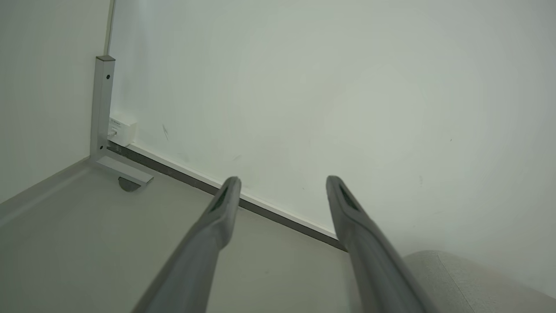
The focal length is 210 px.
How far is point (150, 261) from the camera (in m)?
0.546
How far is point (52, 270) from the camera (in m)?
0.432
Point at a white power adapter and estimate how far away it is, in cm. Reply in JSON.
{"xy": [122, 125], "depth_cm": 69.7}
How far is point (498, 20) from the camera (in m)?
0.521
